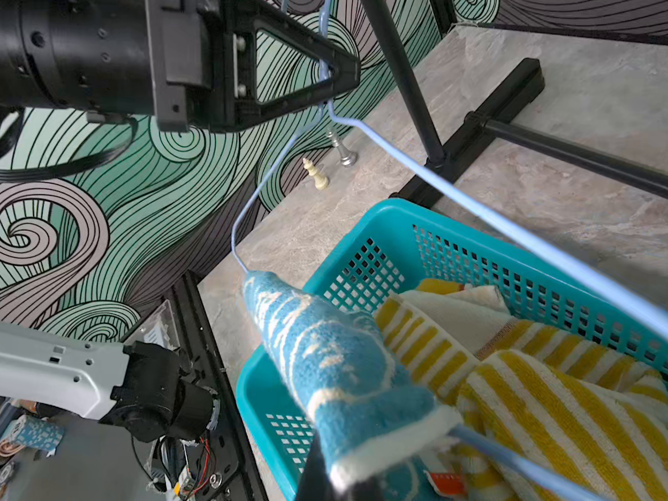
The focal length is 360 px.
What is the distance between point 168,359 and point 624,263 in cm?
50.4

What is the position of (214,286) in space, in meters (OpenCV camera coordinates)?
(-0.219, 0.061, 0.660)

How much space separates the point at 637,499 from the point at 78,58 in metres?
0.34

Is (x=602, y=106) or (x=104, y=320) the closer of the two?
(x=602, y=106)

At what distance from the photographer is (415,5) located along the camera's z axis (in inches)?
28.82

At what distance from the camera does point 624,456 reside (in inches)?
7.79

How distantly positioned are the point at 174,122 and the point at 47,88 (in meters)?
0.07

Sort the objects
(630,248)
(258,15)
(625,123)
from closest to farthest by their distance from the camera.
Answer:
(258,15) < (630,248) < (625,123)

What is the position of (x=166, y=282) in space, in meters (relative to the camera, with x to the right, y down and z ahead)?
(-0.335, 0.060, 0.721)

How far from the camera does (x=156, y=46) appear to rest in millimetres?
145

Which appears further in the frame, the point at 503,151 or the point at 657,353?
the point at 503,151

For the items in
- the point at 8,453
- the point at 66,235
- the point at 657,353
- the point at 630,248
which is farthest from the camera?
the point at 8,453

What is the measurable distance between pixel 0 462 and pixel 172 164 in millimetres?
627

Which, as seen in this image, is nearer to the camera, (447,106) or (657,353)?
(657,353)

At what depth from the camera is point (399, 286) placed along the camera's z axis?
45.0 centimetres

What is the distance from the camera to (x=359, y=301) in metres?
0.43

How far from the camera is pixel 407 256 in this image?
0.43 metres

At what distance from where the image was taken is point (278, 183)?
74.7cm

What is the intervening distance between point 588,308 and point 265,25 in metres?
0.28

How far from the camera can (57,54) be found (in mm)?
155

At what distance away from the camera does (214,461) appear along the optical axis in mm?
454

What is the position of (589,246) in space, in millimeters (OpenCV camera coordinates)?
(266, -4, 378)

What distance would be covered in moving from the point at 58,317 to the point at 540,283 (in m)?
0.75
